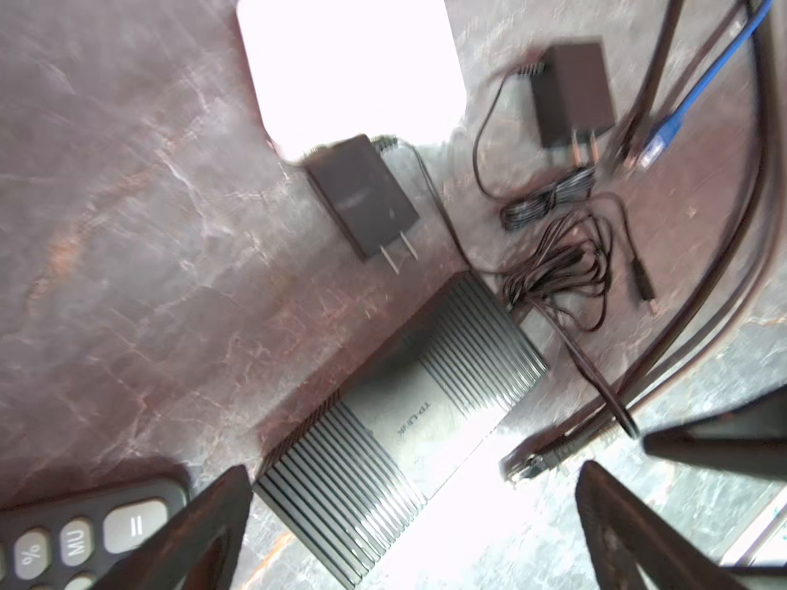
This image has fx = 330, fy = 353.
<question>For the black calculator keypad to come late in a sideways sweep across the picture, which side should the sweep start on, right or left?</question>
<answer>right</answer>
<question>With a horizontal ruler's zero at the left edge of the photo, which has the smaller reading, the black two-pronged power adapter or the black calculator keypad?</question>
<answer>the black calculator keypad</answer>
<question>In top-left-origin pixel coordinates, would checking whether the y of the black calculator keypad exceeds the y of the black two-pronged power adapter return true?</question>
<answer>yes</answer>
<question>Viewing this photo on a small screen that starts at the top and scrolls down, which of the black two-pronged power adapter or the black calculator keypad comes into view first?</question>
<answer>the black two-pronged power adapter</answer>
